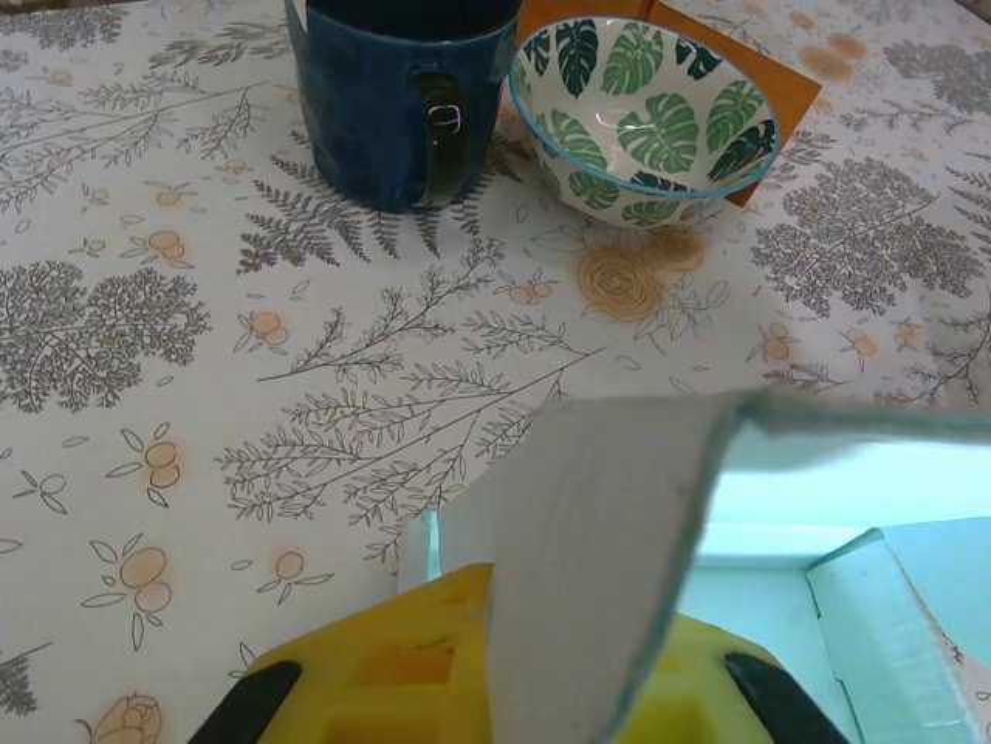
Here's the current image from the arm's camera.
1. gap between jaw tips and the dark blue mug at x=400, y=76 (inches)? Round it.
7 in
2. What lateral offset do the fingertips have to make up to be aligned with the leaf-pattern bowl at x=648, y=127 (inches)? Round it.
right 3 in
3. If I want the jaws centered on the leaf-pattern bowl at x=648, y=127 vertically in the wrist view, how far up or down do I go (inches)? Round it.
up 2 in
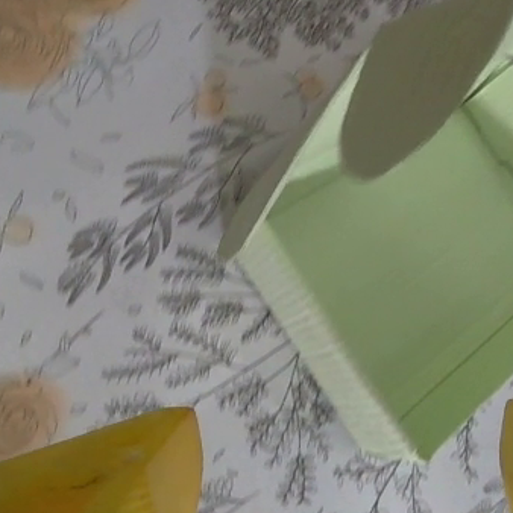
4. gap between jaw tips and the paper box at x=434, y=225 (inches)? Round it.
7 in
